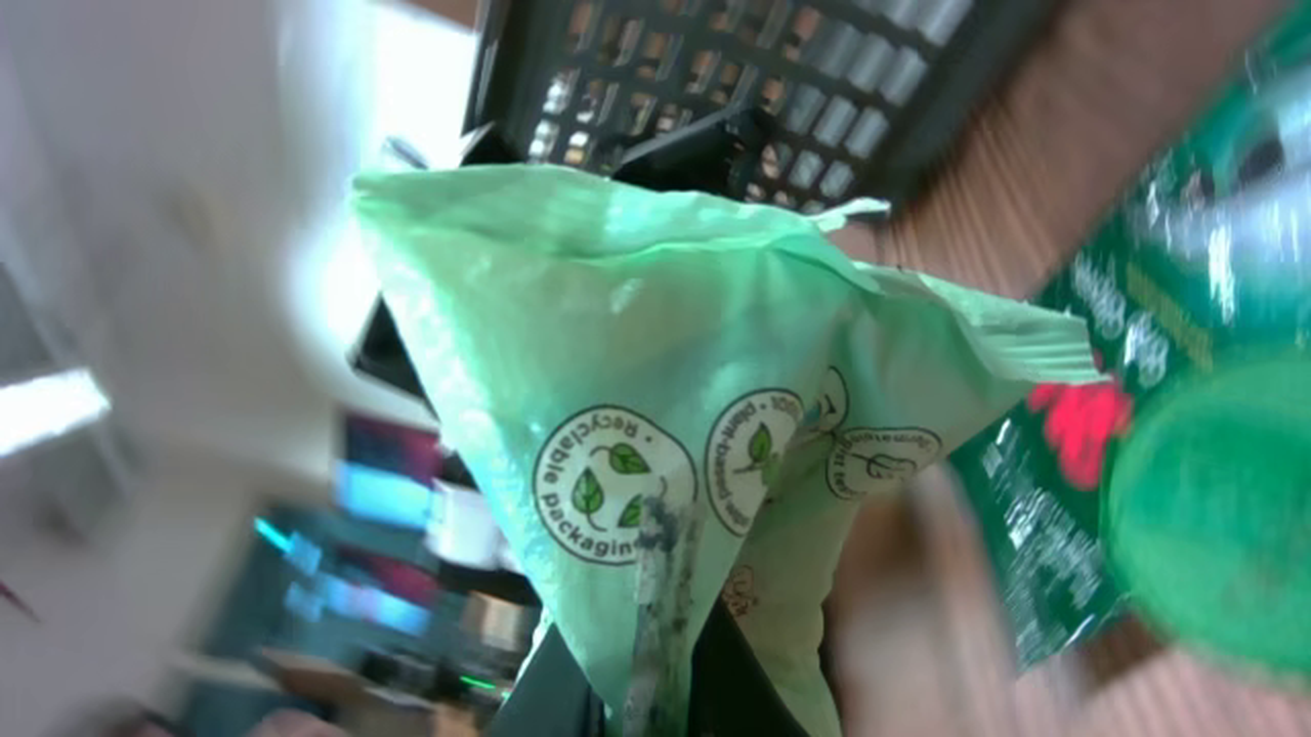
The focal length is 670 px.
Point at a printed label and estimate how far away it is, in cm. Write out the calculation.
Location: (611, 459)
Endpoints: (554, 537), (659, 428)
Apparent size = sqrt((659 - 554)^2 + (537 - 428)^2) = 151 px
Physical size ≈ 1.5 cm
Depth = focal length * physical size / apparent size = 670 * 1.5 / 151 = 6.7 cm
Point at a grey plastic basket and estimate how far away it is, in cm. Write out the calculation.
Location: (871, 72)
Endpoints: (470, 105), (971, 105)
Apparent size = 971 - 470 = 501 px
Physical size ≈ 29.0 cm
Depth = focal length * physical size / apparent size = 670 * 29.0 / 501 = 38.8 cm
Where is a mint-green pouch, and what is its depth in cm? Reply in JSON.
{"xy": [699, 379], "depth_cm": 7.1}
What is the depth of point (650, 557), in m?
0.07
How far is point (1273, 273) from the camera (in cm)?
19.6
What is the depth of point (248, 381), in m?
3.00
